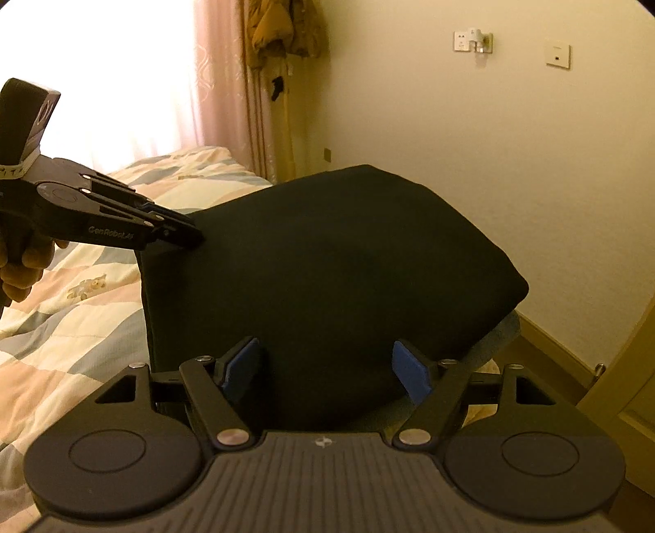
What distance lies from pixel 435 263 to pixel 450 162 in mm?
1166

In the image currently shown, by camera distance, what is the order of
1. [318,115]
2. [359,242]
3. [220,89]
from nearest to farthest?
[359,242], [220,89], [318,115]

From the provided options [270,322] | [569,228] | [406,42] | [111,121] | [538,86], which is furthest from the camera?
[111,121]

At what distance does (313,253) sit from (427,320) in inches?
3.05

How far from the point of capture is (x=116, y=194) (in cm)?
18.6

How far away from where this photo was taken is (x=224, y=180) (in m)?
0.587

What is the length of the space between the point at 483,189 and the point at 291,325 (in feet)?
3.809

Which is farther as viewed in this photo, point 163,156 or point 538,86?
point 163,156

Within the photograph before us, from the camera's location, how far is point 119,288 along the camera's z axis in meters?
0.384

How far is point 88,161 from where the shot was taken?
1307 millimetres

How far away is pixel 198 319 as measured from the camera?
0.498 ft

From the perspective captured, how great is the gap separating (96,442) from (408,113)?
1461mm

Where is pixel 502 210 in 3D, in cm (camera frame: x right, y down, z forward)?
(67.3, -25.8, 100.6)

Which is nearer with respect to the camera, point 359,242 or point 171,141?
point 359,242

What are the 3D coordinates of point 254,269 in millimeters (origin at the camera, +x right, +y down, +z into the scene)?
(-41, -5, 180)

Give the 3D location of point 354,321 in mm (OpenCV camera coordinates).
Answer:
(15, 21, 150)

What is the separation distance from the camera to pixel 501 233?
1046 mm

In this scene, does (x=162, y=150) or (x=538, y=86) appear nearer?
(x=538, y=86)

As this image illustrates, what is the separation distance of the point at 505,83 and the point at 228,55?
150.3cm

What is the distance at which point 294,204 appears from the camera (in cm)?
23.6

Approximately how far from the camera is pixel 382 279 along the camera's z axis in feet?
0.543

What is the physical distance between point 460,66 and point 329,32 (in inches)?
36.03

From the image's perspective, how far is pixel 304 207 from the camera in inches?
9.02
